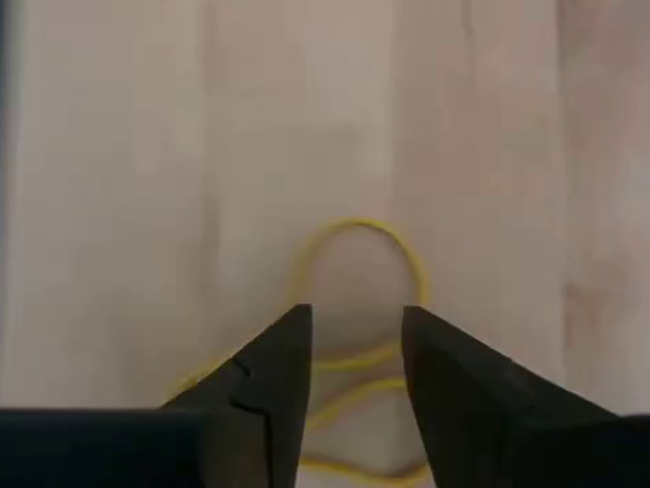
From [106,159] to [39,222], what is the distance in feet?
0.080

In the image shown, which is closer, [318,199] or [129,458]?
[129,458]

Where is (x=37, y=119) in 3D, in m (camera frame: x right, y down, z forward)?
(-0.079, -0.034, 0.120)

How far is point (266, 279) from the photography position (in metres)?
0.118

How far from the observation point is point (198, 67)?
122mm

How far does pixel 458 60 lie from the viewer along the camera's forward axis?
0.123m

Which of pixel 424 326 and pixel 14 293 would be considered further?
pixel 14 293

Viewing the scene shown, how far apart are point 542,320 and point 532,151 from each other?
1.83 inches

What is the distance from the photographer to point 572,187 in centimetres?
12.1

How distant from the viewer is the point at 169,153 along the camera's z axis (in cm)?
12.0

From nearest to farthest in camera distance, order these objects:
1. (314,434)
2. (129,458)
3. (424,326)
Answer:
1. (129,458)
2. (424,326)
3. (314,434)

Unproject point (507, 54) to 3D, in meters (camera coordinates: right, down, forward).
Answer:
(0.051, -0.053, 0.124)

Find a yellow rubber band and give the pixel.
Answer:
(360, 258)

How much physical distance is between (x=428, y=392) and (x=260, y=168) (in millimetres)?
71

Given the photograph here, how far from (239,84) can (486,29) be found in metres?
0.072

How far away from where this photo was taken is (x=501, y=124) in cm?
12.2

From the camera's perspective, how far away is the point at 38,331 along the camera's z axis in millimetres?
115

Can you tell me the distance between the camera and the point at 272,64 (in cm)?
12.2
